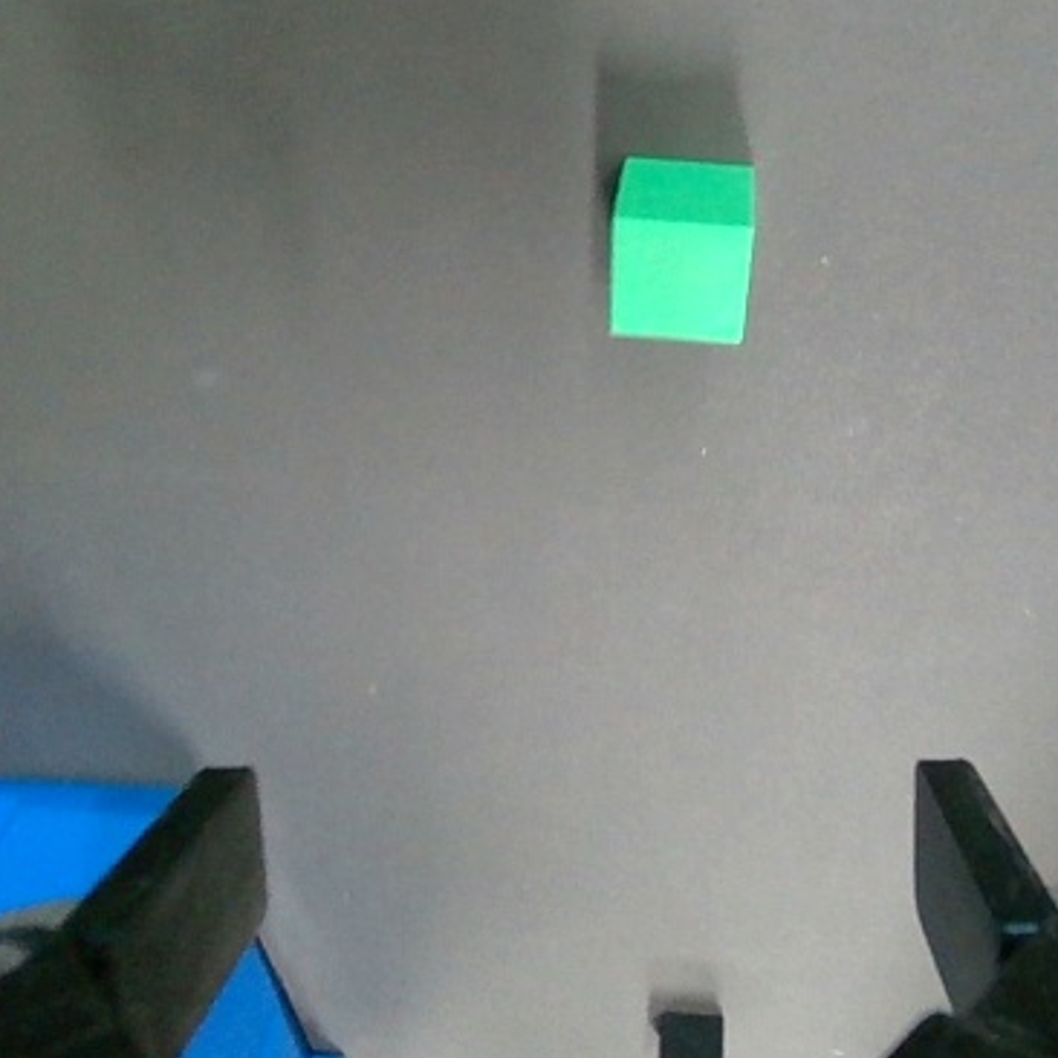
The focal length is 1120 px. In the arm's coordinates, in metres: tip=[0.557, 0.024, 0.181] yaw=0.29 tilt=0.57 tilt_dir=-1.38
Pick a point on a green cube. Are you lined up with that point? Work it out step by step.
Green cube: at (683, 212)
Where the gripper would land: (654, 292)
Offset right in the image ≈ 0.008 m
Offset up in the image ≈ 0.021 m
Image right, in the arm's axes = (cos(yaw), sin(yaw)) = (cos(0.29), sin(0.29)) = (0.958, 0.286)
Image up, in the arm's axes = (-sin(yaw), cos(yaw)) = (-0.286, 0.958)
Move = offset right × image right + offset up × image up = 0.008 × (0.958, 0.286) + 0.021 × (-0.286, 0.958) = (0.002, 0.022) m
Target = tip + move = (0.557, 0.024) + (0.002, 0.022) = (0.559, 0.046) m
Length of the move = √(0.002² + 0.022²) = 0.022 m
Lined up (within 0.02 m)? 0.022 ≥ 0.02, so no
